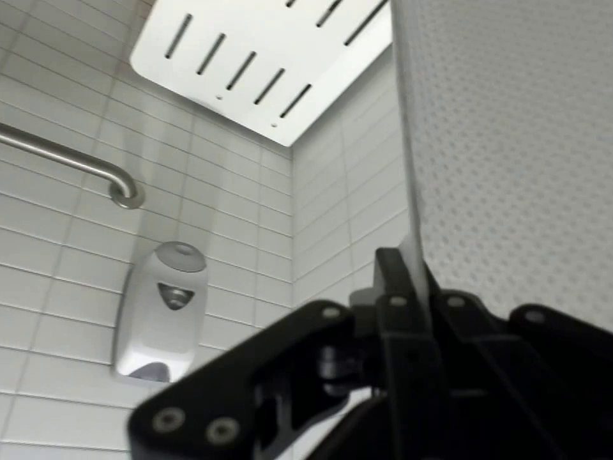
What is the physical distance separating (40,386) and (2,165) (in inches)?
18.57

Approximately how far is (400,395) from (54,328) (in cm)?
101.1

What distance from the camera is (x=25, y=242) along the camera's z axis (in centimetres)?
97.3

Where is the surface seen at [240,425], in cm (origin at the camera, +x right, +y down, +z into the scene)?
(-1.2, 3.5, 8.5)

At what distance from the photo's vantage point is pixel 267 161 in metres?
1.556

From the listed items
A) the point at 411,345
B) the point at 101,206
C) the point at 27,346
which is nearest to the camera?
the point at 411,345

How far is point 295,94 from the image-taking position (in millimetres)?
1412

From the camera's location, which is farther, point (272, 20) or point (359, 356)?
point (272, 20)

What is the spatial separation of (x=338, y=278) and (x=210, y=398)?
1145 mm

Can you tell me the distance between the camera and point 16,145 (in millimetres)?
975

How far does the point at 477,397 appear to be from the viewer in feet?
0.308

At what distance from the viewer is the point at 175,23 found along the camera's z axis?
115.7cm

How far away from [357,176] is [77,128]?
729 millimetres

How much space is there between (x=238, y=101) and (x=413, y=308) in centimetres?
138.0

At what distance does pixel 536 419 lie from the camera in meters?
0.078

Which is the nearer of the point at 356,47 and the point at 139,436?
the point at 139,436

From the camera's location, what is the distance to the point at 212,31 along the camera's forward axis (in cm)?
119.6

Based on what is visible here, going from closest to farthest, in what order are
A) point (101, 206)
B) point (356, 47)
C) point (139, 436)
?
1. point (139, 436)
2. point (101, 206)
3. point (356, 47)

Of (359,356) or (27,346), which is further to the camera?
(27,346)

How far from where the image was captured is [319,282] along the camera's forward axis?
1.277m

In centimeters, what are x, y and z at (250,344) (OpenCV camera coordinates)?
(-1.3, 2.6, 10.6)

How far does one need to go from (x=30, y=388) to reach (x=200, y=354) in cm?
34.3

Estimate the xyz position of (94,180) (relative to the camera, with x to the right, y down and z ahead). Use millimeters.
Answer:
(-502, -117, 1123)
